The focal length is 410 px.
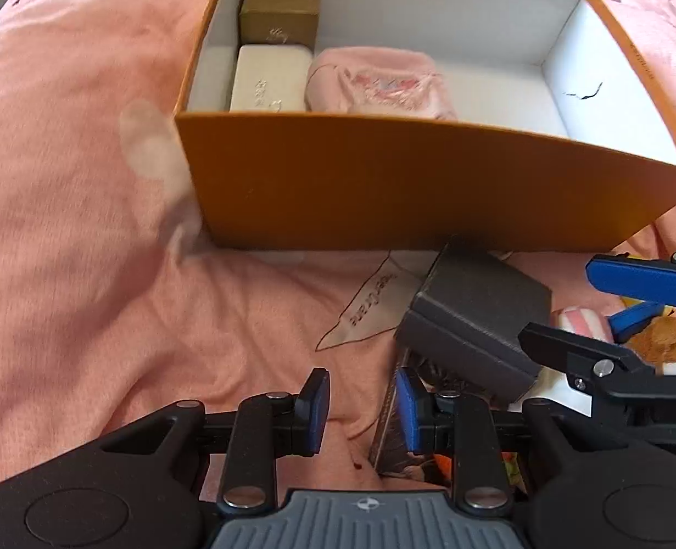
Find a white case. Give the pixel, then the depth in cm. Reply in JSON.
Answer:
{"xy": [269, 78], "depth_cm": 25.7}

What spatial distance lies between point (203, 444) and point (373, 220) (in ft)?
0.501

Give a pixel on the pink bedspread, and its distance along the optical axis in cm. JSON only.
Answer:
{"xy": [63, 243], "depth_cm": 13.4}

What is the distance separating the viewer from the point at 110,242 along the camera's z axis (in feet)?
0.500

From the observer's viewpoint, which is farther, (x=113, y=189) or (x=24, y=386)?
(x=113, y=189)

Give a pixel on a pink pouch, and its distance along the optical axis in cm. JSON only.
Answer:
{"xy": [382, 84], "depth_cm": 23.2}

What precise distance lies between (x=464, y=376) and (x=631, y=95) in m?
0.244

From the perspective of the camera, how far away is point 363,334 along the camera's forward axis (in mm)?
227

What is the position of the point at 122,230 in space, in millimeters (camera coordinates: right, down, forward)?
(-93, -19, 159)

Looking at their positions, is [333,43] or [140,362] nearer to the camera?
[140,362]

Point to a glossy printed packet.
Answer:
[393, 435]

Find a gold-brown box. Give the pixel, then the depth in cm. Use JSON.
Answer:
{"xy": [280, 15], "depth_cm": 25.2}

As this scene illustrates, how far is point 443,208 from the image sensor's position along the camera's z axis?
0.205 m

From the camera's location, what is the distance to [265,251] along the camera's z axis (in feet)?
0.782

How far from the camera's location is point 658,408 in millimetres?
87

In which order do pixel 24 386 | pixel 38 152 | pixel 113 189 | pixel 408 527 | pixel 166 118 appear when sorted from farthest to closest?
1. pixel 166 118
2. pixel 113 189
3. pixel 38 152
4. pixel 24 386
5. pixel 408 527

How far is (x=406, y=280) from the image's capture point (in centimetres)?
24.3

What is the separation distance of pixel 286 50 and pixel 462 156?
0.183m

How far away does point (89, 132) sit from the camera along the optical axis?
15.7 cm

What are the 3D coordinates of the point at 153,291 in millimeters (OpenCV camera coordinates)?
(-86, 8, 178)

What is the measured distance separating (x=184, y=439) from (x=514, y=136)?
0.516 feet

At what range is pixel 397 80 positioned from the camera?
234 millimetres
